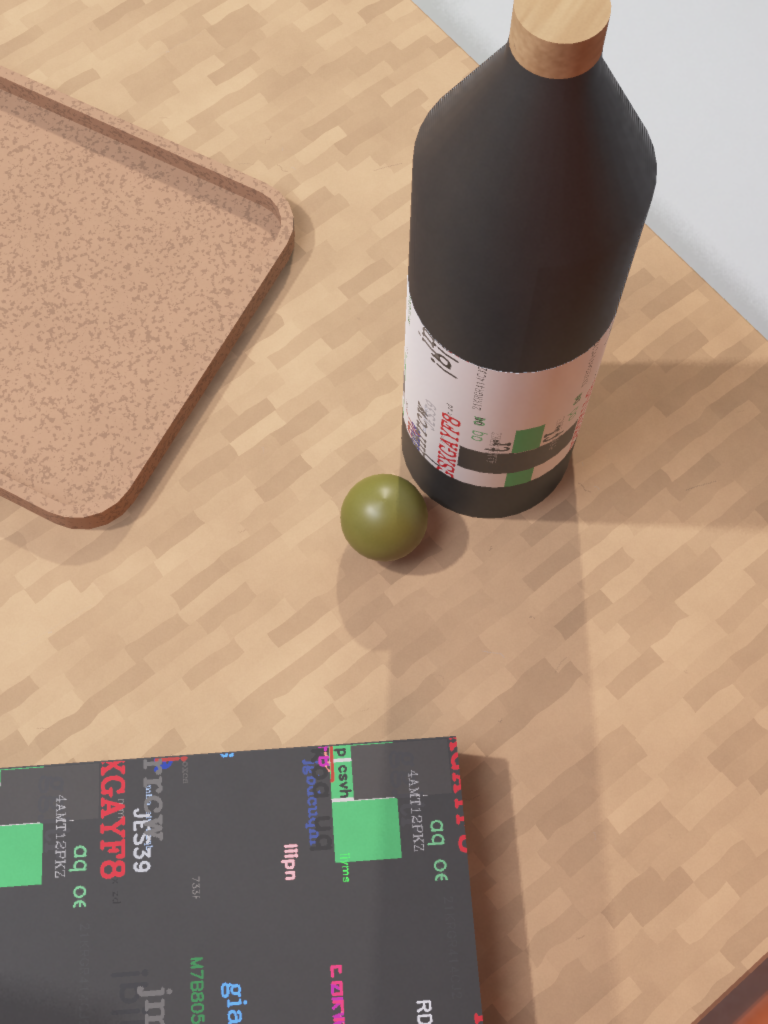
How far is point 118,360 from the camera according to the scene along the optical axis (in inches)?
28.35

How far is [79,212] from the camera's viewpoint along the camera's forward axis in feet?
2.478

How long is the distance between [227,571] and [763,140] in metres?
1.244

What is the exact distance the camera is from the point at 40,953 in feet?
1.891

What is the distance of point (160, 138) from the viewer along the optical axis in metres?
0.759

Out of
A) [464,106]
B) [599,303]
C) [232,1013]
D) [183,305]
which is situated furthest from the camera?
[183,305]

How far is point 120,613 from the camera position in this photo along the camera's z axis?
67.0 centimetres

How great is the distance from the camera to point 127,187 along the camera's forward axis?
0.762 meters

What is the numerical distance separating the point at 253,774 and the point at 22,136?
1.305 feet

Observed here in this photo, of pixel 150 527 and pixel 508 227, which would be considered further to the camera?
pixel 150 527

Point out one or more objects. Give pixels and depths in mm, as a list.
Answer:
- bottle (518,259): 474 mm

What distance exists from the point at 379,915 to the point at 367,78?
47.4cm

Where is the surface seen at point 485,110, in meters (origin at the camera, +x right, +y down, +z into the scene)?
(0.034, -0.133, 0.452)

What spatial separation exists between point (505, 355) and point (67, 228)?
1.062ft

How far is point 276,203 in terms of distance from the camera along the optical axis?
2.437 ft

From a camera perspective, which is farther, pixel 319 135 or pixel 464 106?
pixel 319 135

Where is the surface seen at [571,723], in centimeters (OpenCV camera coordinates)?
(8.9, 10.1, 65.1)

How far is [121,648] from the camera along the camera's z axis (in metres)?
0.664
